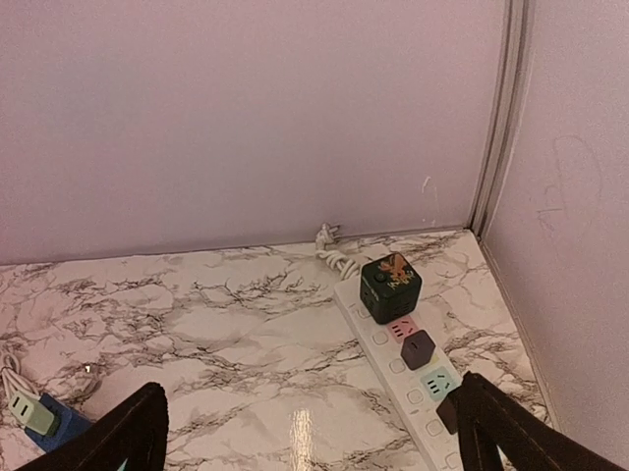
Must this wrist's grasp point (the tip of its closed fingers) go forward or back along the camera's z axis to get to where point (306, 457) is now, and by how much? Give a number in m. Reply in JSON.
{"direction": "forward", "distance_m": 0.216}

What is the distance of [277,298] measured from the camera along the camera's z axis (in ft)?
1.574

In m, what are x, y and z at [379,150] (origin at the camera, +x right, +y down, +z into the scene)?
(0.106, -0.119, 0.474)

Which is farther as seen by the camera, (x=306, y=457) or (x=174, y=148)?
(x=174, y=148)

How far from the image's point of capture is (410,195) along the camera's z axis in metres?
0.528

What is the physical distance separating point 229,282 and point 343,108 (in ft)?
1.004

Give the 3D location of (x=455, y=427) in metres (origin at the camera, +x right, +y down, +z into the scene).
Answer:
(0.150, 0.196, 0.281)

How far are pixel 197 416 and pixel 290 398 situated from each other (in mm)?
116

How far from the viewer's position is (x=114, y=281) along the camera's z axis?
1.745 ft

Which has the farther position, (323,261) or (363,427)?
(323,261)

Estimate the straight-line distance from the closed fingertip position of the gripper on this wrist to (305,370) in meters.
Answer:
0.321

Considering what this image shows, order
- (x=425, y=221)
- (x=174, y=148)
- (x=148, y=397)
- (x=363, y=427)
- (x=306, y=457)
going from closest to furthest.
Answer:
(x=148, y=397) < (x=306, y=457) < (x=363, y=427) < (x=174, y=148) < (x=425, y=221)

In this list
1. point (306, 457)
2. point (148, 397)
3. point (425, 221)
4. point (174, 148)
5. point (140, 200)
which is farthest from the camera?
point (425, 221)

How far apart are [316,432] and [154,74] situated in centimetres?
48.2

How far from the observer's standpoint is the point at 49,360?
1.339ft

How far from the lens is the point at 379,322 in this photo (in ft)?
1.286

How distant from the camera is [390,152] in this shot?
0.478m

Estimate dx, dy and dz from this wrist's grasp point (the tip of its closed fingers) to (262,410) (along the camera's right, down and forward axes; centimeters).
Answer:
(-5.2, 15.5, 26.2)

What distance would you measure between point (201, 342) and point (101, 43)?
1.410 ft

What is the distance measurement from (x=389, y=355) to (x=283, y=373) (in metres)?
0.130

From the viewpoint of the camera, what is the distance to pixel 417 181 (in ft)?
1.672

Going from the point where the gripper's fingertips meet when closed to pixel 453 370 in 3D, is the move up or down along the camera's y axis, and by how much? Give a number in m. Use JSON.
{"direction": "down", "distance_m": 0.104}

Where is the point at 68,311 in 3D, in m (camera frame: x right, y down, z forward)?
(-0.418, 0.138, 0.484)

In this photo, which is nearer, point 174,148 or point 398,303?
point 398,303

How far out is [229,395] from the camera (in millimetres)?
372

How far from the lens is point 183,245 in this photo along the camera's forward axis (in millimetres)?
581

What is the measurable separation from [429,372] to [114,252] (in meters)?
0.580
